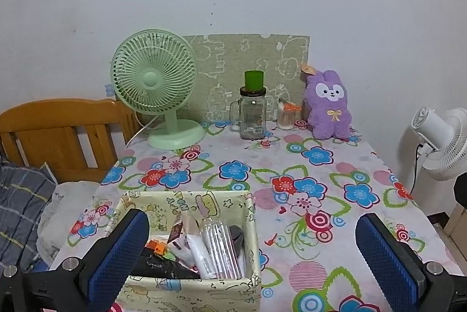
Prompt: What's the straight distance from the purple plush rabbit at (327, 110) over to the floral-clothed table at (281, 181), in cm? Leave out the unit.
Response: 28.4

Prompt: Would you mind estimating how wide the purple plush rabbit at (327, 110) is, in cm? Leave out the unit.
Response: 13.5

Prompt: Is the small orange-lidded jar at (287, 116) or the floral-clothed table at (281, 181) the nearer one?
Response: floral-clothed table

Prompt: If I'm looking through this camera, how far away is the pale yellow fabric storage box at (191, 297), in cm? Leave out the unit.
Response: 22.9

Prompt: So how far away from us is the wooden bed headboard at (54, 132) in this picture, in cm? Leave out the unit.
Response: 76.7

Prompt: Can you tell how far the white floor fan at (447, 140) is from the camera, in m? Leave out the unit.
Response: 0.683

